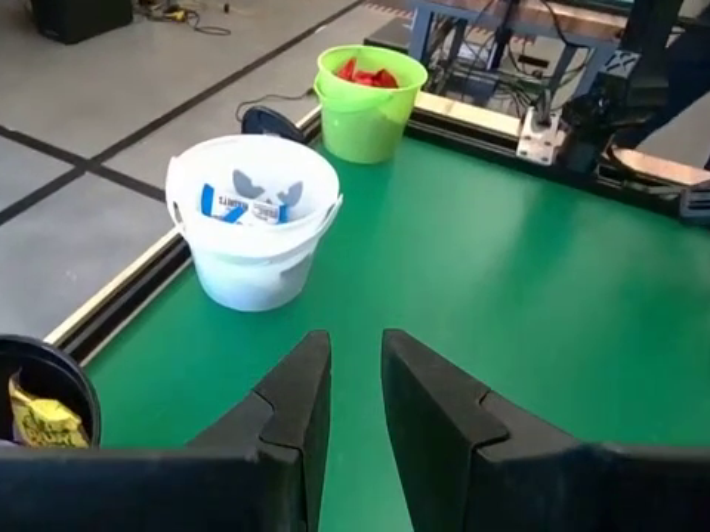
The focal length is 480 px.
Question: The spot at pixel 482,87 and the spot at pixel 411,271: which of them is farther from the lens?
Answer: The spot at pixel 482,87.

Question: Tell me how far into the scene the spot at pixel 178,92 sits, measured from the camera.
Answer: 2625 millimetres.

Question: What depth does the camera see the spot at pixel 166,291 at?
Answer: 458 millimetres.

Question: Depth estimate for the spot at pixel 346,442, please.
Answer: 375 millimetres.

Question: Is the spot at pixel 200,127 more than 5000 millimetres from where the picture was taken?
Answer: No.

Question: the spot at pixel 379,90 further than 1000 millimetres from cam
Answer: No.

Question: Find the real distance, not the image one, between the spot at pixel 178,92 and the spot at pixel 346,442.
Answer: 2701 millimetres.

